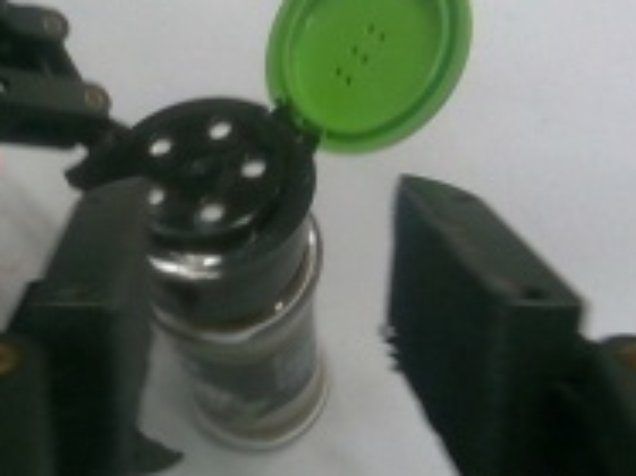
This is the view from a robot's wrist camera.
How far from the camera would you say pixel (437, 239) is? Measure in cm. Reply in plain English.
About 8.8 centimeters from the camera.
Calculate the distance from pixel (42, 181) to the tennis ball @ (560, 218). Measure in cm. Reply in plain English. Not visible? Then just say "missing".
missing
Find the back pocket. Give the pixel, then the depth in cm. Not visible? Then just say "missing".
missing
Camera-to-jar @ (253, 314) range? Measure in cm. Reply in plain English. Not visible? Then just say "missing".
I'd say 14.4 centimeters.
Find the distance between pixel (56, 351) and pixel (205, 304). Measure in cm. Reply in plain English.
Roughly 6.7 centimeters.
